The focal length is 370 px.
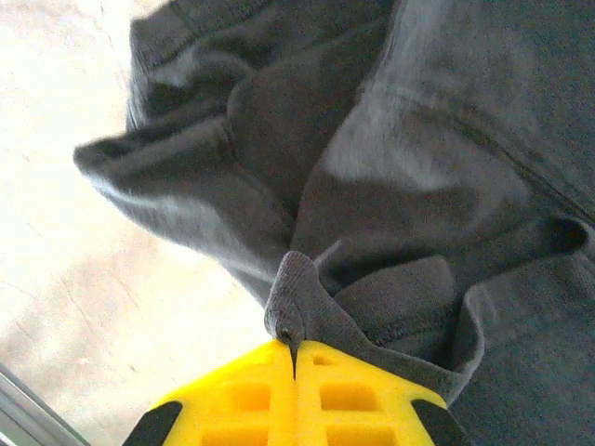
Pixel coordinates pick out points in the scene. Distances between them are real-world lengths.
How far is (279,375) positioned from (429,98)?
11.6cm

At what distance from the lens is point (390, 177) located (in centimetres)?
13.9

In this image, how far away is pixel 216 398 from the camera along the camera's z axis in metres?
0.066

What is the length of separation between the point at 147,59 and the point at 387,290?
127 mm

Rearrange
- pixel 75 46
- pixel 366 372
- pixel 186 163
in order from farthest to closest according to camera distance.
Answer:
pixel 75 46, pixel 186 163, pixel 366 372

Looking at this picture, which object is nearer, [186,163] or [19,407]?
[186,163]

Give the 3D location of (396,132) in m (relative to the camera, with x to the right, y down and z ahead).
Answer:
(0.040, -0.035, 0.138)

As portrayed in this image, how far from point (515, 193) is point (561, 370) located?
3.02 inches

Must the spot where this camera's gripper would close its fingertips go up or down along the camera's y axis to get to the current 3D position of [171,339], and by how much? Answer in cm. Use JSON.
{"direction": "down", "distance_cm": 2.2}

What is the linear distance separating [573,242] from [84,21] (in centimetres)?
22.8

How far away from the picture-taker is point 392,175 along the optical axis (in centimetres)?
13.9

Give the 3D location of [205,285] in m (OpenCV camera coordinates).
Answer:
(-0.041, 0.029, 0.174)

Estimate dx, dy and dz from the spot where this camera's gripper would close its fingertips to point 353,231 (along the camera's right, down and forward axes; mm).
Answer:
(23, -32, 47)

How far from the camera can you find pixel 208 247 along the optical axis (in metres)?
0.138

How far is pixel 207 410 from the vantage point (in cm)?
6.1

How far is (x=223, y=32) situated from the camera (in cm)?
14.2

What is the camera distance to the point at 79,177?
0.171 metres

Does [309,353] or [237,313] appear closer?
[309,353]

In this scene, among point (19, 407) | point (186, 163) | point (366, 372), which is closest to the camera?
point (366, 372)

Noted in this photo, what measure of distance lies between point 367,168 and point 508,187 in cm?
5.8

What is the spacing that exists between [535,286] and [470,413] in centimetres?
6.0

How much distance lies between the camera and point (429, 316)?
0.134 m

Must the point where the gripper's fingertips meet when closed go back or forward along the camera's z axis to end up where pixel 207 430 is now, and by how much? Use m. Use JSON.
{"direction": "back", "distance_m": 0.036}

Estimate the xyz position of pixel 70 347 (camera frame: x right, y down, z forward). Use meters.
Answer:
(-0.116, 0.064, 0.189)

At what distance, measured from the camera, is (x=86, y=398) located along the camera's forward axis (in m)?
0.194

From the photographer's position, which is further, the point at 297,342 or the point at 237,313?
the point at 237,313

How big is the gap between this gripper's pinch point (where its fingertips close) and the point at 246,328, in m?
0.088
